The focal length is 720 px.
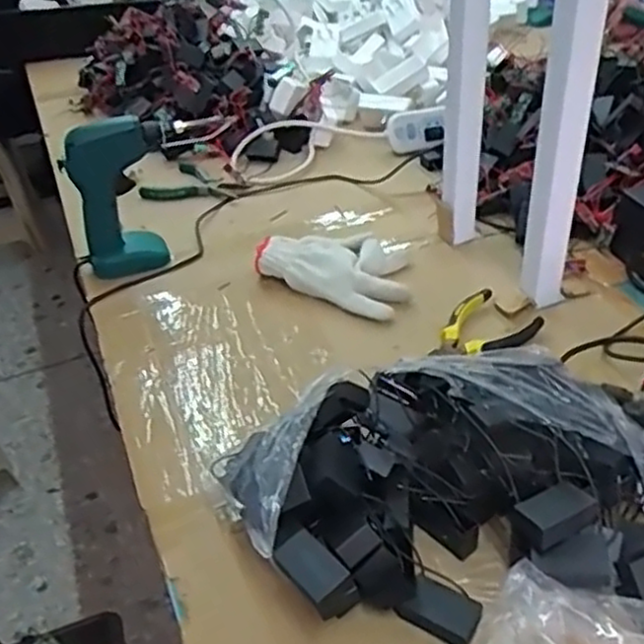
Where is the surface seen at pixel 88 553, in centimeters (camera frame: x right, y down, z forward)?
(-46.7, 46.3, 143.2)

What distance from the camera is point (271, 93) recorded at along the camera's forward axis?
112.6cm

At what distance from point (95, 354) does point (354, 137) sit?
55.2 cm

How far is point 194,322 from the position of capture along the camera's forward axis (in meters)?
0.773

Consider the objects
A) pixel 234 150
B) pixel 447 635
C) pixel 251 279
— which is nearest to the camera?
pixel 447 635

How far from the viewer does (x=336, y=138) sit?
3.638 ft

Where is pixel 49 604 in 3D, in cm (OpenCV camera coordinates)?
(-51.6, 53.5, 135.7)

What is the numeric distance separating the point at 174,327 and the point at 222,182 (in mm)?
318

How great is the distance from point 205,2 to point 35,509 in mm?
1099

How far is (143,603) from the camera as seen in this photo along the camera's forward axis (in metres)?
1.346

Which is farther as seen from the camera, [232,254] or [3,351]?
[3,351]

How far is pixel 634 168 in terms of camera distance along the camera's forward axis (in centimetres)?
88.8

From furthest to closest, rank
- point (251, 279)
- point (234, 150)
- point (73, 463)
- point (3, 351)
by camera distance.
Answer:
point (3, 351)
point (73, 463)
point (234, 150)
point (251, 279)

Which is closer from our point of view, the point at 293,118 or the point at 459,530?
the point at 459,530

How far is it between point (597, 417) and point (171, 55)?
3.247ft

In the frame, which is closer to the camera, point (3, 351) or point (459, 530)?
point (459, 530)

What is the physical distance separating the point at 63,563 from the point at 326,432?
1095mm

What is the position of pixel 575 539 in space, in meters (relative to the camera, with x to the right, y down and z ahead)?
(0.168, 0.144, 0.473)

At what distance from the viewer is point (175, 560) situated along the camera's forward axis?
53.2 centimetres

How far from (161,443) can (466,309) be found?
0.332 m

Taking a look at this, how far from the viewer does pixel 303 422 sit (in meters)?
0.522

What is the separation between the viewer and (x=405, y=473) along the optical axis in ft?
1.760

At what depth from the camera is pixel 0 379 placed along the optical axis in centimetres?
187.9
